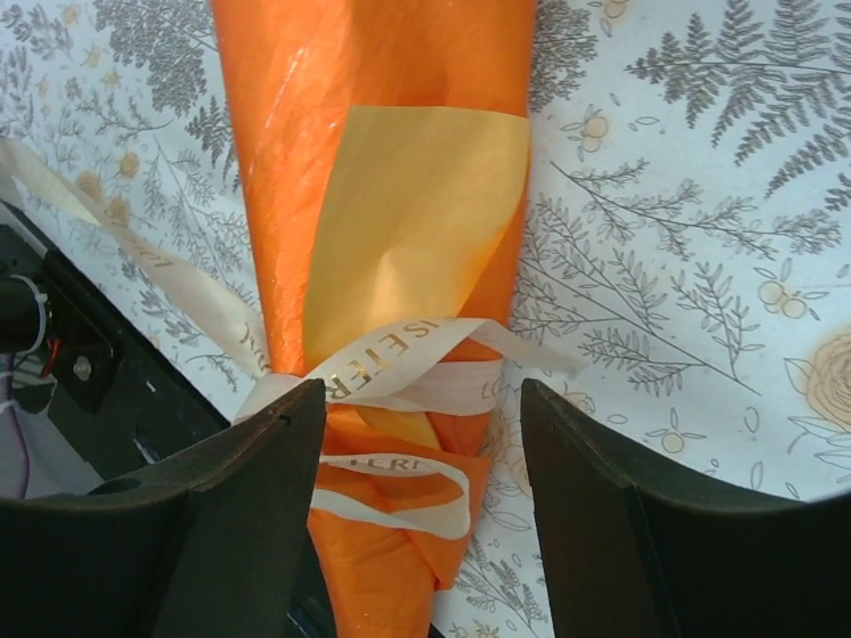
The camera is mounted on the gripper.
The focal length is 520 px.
Let me know the depth of the floral-print cloth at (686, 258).
=> 229 millimeters
Lateral offset direction of the floral-print cloth relative to the TCP: left or right?
=> Right
